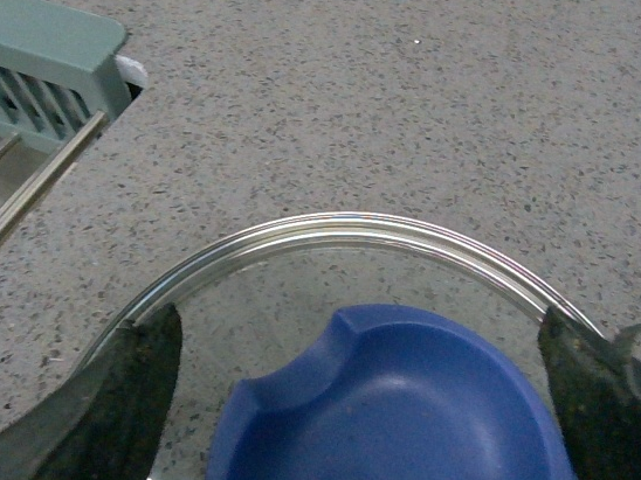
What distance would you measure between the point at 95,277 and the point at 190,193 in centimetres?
4.4

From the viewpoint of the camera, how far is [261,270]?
0.15m

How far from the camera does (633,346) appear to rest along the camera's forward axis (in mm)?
143

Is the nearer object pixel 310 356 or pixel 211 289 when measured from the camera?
pixel 310 356

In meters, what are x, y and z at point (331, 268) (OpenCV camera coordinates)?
(0.004, 0.009, 0.155)

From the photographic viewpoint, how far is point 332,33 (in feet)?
0.76

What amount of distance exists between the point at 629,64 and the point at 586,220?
0.354 feet

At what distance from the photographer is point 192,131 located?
0.623 feet

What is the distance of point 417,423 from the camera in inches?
3.23

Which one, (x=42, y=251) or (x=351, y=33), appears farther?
(x=351, y=33)

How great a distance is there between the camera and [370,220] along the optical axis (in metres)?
0.17

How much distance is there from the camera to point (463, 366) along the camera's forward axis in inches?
3.21

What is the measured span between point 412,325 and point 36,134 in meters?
0.27

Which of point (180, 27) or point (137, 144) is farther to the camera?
point (180, 27)

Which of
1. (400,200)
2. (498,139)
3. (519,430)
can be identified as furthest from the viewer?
(498,139)

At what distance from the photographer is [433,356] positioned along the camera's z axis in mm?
84

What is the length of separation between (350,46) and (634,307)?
16.3 cm

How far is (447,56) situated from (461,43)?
1.4 cm

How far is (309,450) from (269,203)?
10.3cm

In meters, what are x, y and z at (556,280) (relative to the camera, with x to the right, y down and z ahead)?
(0.078, 0.014, 0.155)

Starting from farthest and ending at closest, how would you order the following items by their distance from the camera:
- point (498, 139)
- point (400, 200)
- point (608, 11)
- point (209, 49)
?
point (608, 11) > point (209, 49) > point (498, 139) > point (400, 200)

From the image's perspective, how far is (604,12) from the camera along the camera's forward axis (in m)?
0.25

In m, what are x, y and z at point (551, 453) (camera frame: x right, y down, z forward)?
(0.036, 0.034, 0.073)
